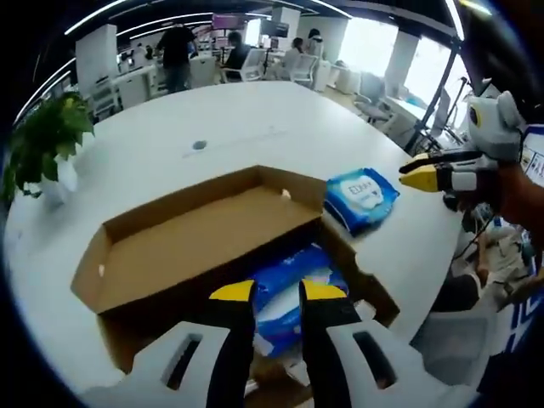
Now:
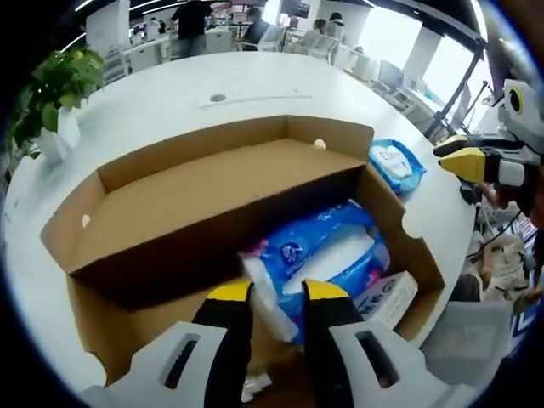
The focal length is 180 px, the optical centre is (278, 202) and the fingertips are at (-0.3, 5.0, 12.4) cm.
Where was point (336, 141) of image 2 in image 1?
[298, 193]
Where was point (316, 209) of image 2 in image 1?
[283, 255]
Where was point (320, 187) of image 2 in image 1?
[283, 239]
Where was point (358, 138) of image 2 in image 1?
[314, 191]
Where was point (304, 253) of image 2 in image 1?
[270, 292]
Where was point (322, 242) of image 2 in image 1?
[285, 282]
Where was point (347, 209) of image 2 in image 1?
[309, 252]
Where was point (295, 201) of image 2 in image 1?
[263, 251]
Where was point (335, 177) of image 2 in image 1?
[295, 230]
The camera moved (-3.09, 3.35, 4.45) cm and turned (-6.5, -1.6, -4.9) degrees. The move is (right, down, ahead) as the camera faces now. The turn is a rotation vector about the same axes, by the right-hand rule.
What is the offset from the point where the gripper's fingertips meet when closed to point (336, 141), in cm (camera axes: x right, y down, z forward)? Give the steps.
Same point in image 1: (298, 193)
Lens distortion: too large to triangulate
Estimated depth ≈ 19.5 cm
Right of the camera ≈ 6.8 cm
Down from the camera ≈ -7.2 cm
Offset = (right, down, depth) - fingertips = (6.8, -7.2, 19.5) - (-0.3, 5.0, 12.4) = (7.1, -12.2, 7.1) cm
Between the fingers? no
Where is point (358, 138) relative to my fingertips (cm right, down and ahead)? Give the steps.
Same point in image 1: (314, 191)
Lens distortion: too large to triangulate
Estimated depth ≈ 16.9 cm
Right of the camera ≈ 8.5 cm
Down from the camera ≈ -6.8 cm
Offset = (right, down, depth) - fingertips = (8.5, -6.8, 16.9) - (-0.3, 5.0, 12.4) = (8.8, -11.8, 4.5) cm
Between the fingers? no
